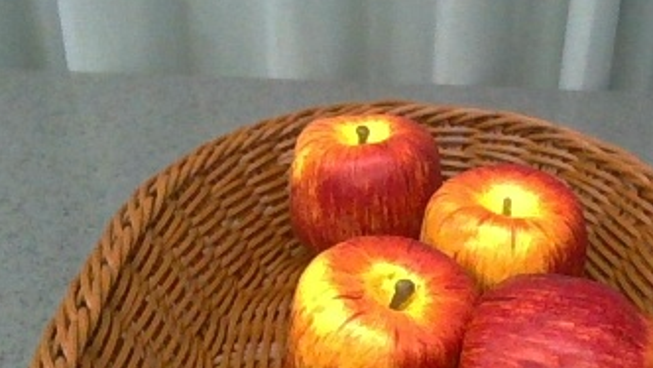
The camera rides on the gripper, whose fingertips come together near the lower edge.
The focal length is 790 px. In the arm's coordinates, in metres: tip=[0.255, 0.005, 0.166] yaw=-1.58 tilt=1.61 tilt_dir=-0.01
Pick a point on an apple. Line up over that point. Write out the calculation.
Apple: pixel (561, 367)
Going straight down, the gripper lands: below the image
Error right in the image: about 0.038 m
Error up in the image: about 0.098 m
Image right, in the arm's axes = (cos(yaw), sin(yaw)) = (cos(-1.58), sin(-1.58)) = (-0.009, -1.000)
Image up, in the arm's axes = (-sin(yaw), cos(yaw)) = (1.000, -0.009)
Move = error right * image right + error up * image up = 0.038 * (-0.009, -1.000) + 0.098 * (1.000, -0.009) = (0.098, -0.039) m
Goal = tip + move = (0.255, 0.005) + (0.098, -0.039) = (0.353, -0.034) m
Length of the move = sqrt(0.098^2 + (-0.039)^2) = 0.105 m
Lined up already (within 0.02 m)? 0.105 >= 0.02, so no
